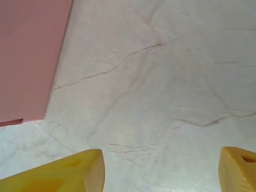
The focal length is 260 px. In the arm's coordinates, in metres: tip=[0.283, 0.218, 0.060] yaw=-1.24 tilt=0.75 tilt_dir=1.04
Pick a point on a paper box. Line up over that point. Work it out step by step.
Paper box: at (4, 14)
Where the gripper would land: (209, 138)
Offset right in the picture: about -0.111 m
Offset up in the picture: about 0.074 m
Picture right, in the arm's axes = (cos(yaw), sin(yaw)) = (cos(-1.24), sin(-1.24)) = (0.325, -0.946)
Picture up, in the arm's axes = (-sin(yaw), cos(yaw)) = (0.946, 0.325)
Move = offset right * picture right + offset up * picture up = -0.111 * (0.325, -0.946) + 0.074 * (0.946, 0.325) = (0.034, 0.129) m
Goal = tip + move = (0.283, 0.218) + (0.034, 0.129) = (0.317, 0.347) m
Distance to move = sqrt(0.034^2 + 0.129^2) = 0.133 m
Lined up already (within 0.02 m)? 0.133 >= 0.02, so no
